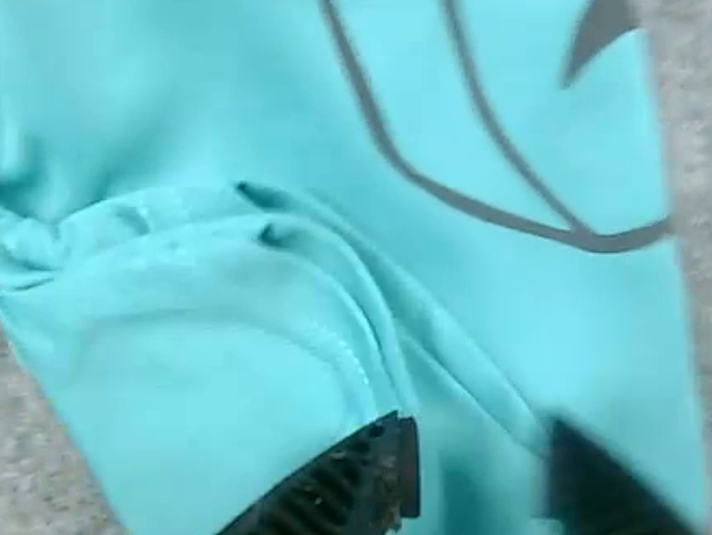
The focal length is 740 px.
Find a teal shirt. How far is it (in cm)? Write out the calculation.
Position in the image: (274, 204)
Opposite edges: (10, 342), (686, 342)
Size in the image = 686 - 10 = 676 px
Physical size ≈ 14.4 cm
Distance from the camera = focal length × physical size / size in the image = 740 × 14.4 / 676 = 15.8 cm
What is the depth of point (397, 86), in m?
0.15
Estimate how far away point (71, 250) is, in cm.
14.1
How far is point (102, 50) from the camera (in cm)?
13.5
